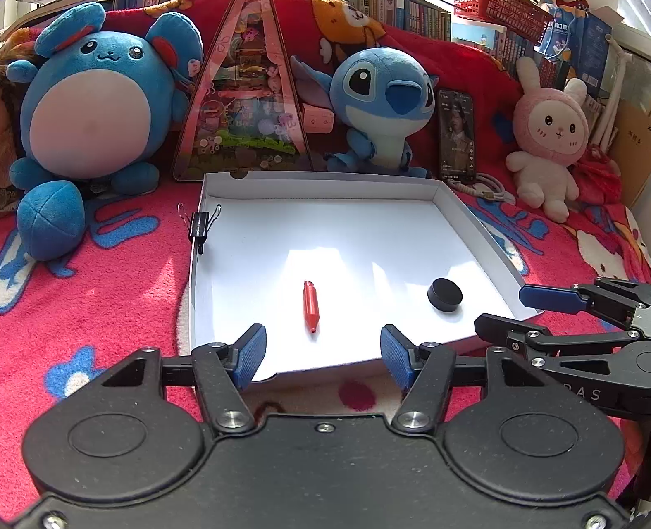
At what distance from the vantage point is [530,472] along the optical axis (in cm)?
3.7

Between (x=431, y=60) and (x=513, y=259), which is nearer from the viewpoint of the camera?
(x=513, y=259)

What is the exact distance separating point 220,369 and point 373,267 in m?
0.22

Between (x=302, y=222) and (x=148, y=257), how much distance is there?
0.16 meters

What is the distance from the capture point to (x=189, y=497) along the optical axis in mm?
37

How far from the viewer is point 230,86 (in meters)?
0.30

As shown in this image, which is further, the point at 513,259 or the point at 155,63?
the point at 513,259

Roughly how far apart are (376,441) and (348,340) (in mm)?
174

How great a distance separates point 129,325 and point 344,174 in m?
0.27

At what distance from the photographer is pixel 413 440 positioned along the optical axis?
54 millimetres

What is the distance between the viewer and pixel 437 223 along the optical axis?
14.37 inches

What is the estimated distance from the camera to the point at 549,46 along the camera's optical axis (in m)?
0.44

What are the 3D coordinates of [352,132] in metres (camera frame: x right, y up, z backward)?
(0.036, 0.175, -0.382)

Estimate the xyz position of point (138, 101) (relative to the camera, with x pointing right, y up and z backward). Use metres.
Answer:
(-0.196, 0.169, -0.246)

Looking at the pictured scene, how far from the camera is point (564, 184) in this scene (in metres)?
0.45

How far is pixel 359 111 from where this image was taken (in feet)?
1.12

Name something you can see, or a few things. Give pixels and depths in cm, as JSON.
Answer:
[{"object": "white tray", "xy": [327, 184], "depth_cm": 34.8}, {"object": "red crayon", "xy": [311, 306], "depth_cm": 23.0}, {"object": "black binder clip", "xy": [200, 225], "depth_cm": 23.8}, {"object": "black puck", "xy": [445, 295], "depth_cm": 26.4}]
